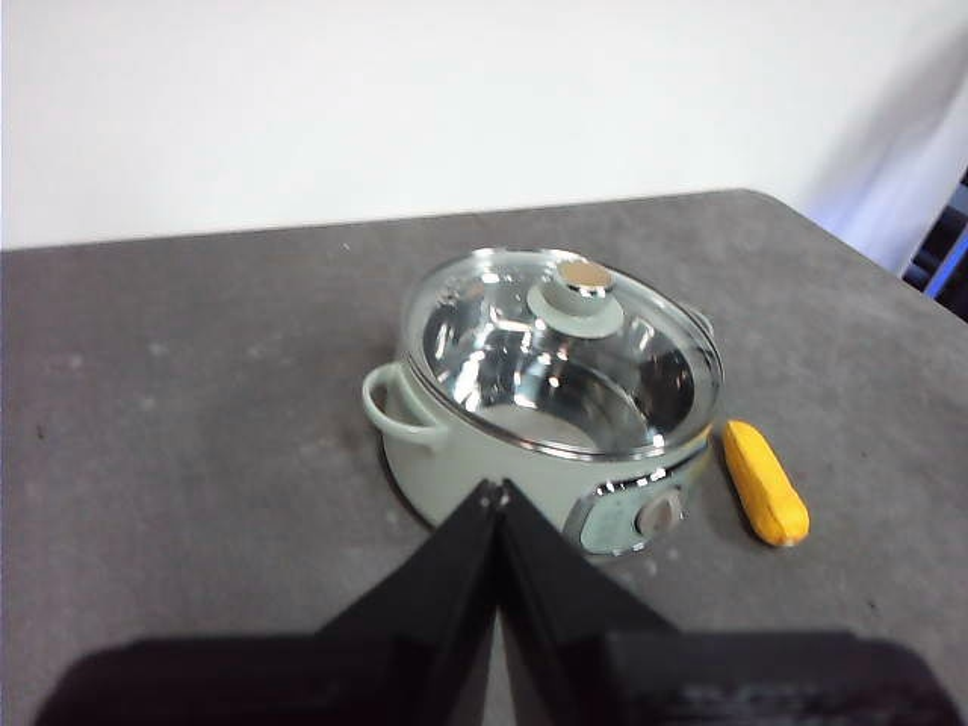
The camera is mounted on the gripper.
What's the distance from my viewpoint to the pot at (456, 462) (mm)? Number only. 439
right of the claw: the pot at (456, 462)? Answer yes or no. no
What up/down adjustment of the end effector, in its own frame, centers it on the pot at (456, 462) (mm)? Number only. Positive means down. 141
